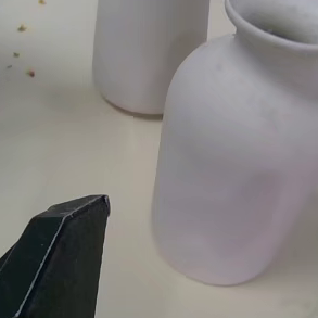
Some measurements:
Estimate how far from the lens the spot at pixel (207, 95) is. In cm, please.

The depth is 17.0 centimeters.

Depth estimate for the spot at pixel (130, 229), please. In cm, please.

It's 25.4 centimeters away.

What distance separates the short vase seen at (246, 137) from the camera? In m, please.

The depth is 0.170 meters.

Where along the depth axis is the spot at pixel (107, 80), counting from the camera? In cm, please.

Approximately 31.7 centimeters.

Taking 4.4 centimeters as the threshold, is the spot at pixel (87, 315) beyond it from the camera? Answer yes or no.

Yes.

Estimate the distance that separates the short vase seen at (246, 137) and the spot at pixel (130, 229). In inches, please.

Best guess: 4.3 inches.

